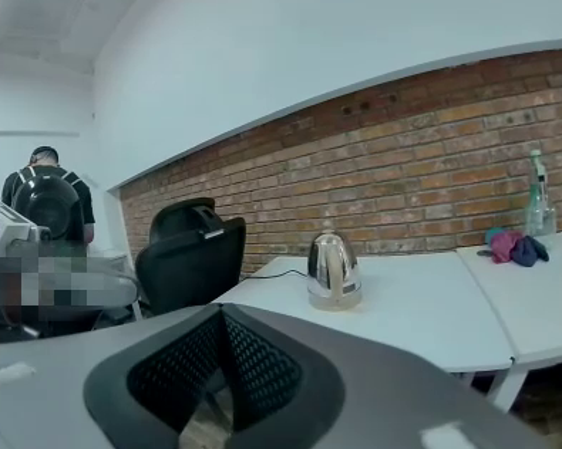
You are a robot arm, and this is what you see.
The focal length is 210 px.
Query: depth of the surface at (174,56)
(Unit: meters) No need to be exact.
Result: roughly 1.06 meters
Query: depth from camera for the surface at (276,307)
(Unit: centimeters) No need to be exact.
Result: roughly 66 centimeters
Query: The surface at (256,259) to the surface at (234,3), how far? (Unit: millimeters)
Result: roughly 1477 millimeters
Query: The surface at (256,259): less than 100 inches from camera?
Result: yes
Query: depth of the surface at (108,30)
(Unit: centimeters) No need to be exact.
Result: roughly 132 centimeters
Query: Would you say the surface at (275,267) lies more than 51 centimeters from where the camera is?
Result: yes
